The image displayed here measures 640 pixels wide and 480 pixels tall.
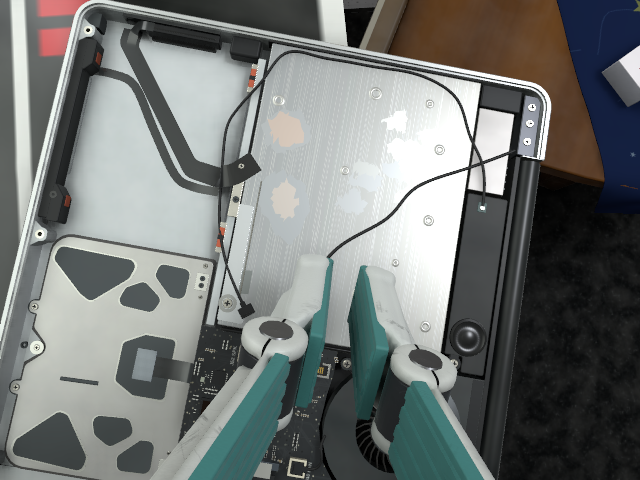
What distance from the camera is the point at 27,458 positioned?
21.3 cm

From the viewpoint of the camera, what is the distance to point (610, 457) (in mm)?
978

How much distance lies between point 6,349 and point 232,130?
5.49 inches

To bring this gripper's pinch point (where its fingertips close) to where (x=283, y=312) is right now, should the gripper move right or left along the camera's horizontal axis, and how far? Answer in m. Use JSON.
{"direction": "left", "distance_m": 0.018}

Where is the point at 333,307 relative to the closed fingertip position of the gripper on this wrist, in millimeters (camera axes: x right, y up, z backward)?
(-1, -6, -48)

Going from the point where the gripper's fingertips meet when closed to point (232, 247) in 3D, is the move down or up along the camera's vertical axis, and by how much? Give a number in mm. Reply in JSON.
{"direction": "up", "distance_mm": 21}

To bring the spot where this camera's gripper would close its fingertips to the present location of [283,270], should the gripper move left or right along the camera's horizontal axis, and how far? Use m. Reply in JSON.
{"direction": "left", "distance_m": 0.024}

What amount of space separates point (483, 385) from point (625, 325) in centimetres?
97.1

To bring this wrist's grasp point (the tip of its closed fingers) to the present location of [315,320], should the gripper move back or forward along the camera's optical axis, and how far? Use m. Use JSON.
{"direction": "back", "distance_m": 0.036}

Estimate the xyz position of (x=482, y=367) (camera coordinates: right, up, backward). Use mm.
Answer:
(73, -58, -220)

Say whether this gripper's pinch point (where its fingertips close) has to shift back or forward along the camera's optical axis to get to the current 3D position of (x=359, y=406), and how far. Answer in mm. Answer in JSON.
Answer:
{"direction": "back", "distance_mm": 36}

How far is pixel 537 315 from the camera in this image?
0.998m

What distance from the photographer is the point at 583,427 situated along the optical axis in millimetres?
981

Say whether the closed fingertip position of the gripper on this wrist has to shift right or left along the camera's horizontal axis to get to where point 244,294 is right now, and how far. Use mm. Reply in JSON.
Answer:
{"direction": "left", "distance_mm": 41}

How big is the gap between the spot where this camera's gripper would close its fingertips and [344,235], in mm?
58

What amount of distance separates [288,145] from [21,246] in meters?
0.125

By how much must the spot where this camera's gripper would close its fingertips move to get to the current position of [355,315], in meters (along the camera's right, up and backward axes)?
(0.005, -0.002, -0.001)

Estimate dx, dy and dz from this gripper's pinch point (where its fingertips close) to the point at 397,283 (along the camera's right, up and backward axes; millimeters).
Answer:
(28, 5, -50)

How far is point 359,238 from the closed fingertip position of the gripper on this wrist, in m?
0.058

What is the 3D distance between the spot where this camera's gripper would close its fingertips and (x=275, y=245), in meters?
0.061
